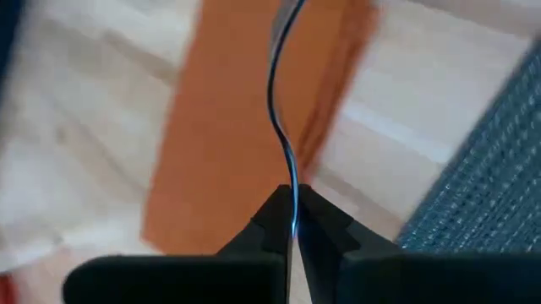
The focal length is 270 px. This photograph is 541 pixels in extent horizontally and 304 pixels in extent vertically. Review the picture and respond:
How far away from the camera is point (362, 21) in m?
0.170

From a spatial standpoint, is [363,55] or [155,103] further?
[155,103]

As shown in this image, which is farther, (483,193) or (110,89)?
(110,89)

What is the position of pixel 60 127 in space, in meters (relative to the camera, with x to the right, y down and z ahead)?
(-0.242, -0.029, 0.316)

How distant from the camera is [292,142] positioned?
0.618ft

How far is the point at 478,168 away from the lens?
14.5cm

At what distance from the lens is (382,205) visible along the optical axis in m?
0.166

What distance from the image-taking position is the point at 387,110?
16.4 cm

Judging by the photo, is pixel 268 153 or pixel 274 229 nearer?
pixel 274 229

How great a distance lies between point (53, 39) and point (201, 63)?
0.750 feet

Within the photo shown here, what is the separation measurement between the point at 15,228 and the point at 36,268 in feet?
0.225

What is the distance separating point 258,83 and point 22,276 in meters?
0.412

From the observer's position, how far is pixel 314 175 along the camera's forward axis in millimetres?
184

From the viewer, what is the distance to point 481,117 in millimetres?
144

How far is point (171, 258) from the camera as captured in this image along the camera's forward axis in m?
0.036

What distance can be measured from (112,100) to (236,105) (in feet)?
0.497

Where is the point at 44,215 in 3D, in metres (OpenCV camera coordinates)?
(-0.276, 0.077, 0.334)
